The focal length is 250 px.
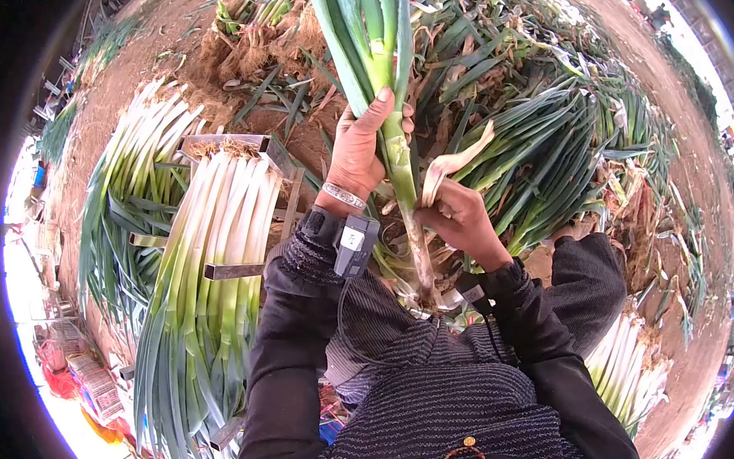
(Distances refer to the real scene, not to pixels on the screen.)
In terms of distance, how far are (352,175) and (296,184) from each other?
15.13 inches

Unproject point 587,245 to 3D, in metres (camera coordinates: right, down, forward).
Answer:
(0.586, 0.042, 0.482)

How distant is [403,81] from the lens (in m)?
0.25

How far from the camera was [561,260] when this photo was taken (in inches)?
20.77

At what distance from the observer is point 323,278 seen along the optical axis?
0.980 ft

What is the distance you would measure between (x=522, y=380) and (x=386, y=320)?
234mm

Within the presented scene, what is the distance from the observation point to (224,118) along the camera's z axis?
77.9cm

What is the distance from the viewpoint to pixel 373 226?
268 mm

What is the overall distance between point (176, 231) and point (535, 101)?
114.0cm

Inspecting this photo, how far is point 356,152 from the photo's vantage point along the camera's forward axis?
271 mm

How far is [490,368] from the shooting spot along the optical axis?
24.9cm

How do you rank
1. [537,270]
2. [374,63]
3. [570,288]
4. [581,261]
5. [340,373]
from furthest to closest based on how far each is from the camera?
[537,270]
[581,261]
[570,288]
[340,373]
[374,63]

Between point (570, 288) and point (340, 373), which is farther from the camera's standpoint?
point (570, 288)

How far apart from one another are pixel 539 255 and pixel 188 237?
103.0 centimetres

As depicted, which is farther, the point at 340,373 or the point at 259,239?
the point at 259,239

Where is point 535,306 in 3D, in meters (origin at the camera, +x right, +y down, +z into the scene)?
(0.225, 0.104, 0.274)

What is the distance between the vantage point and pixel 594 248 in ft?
1.47

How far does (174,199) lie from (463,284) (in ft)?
3.32

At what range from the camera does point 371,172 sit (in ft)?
0.96

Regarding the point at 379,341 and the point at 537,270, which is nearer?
the point at 379,341

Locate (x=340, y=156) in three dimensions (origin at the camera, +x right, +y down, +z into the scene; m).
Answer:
(-0.031, -0.084, 0.282)

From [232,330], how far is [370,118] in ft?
1.61

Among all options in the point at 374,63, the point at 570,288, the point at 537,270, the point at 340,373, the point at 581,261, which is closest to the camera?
the point at 374,63
